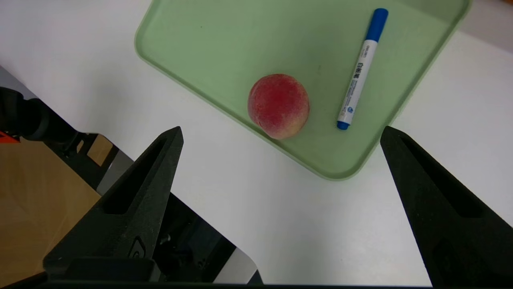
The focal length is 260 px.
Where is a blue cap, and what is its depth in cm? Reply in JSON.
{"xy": [380, 15], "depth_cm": 29.8}
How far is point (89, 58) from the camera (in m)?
0.441
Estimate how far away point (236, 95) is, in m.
0.361
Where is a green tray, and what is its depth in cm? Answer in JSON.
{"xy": [218, 43], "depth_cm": 37.2}
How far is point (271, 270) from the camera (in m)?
0.339
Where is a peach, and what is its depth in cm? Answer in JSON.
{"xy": [278, 103], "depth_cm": 27.2}
